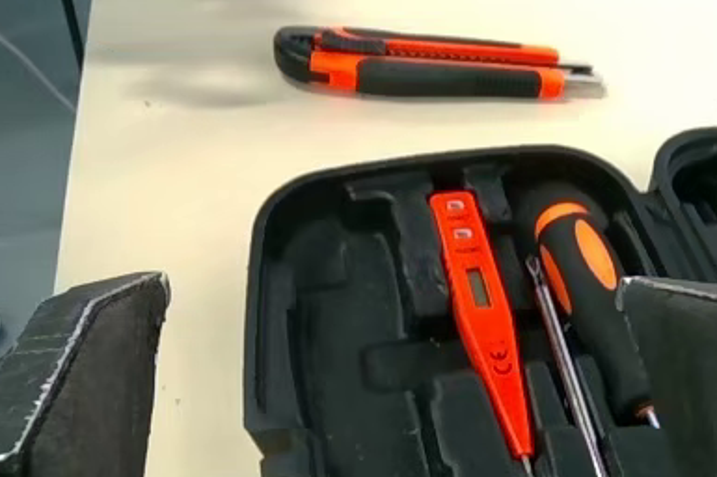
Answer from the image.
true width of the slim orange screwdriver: 0.018 m
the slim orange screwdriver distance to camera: 0.245 m
